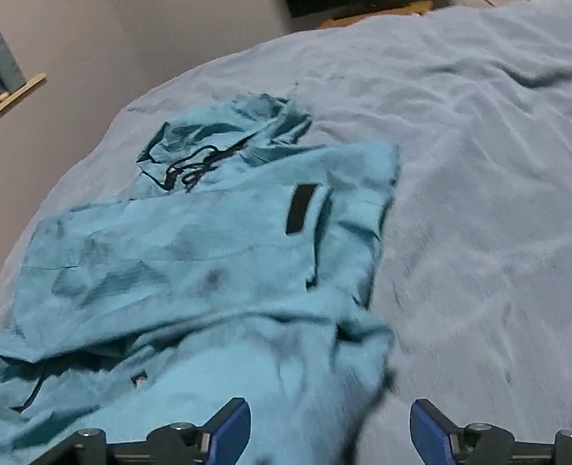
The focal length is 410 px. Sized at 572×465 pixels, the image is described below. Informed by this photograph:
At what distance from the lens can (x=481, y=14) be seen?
90.3 cm

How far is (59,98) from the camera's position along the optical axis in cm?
208.8

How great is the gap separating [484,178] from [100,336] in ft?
1.492

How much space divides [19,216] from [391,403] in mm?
2161

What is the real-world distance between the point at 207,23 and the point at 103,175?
5.785 ft

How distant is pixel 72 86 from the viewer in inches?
85.05

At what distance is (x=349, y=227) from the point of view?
1.408ft

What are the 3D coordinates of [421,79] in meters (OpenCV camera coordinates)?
(0.228, -0.277, 0.681)

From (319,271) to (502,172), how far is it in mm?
235

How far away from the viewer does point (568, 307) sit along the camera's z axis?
0.899 ft

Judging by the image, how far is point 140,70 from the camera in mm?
2627

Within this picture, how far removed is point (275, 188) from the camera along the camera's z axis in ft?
1.669

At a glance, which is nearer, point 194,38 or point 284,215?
point 284,215

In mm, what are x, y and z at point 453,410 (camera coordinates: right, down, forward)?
(112, 117, 246)

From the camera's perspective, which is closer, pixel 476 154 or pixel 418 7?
pixel 476 154

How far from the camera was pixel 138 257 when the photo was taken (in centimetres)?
53.3

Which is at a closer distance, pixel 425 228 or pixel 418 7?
pixel 425 228
